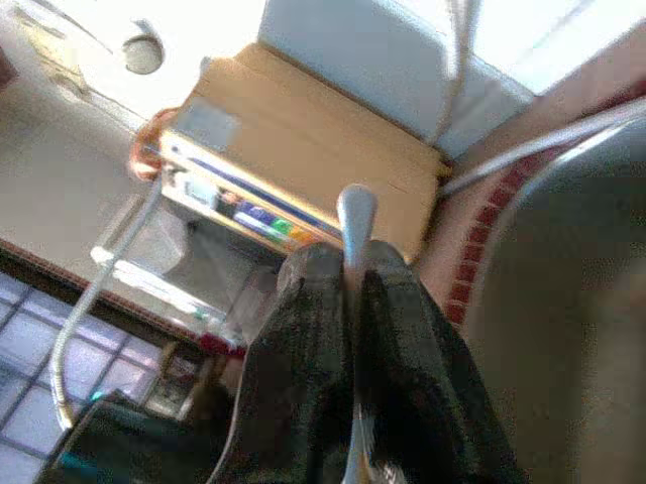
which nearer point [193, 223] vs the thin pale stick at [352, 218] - The thin pale stick at [352, 218].
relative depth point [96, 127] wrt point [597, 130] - 64.9 cm.
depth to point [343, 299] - 7.1 cm.
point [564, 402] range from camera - 32.0 cm.
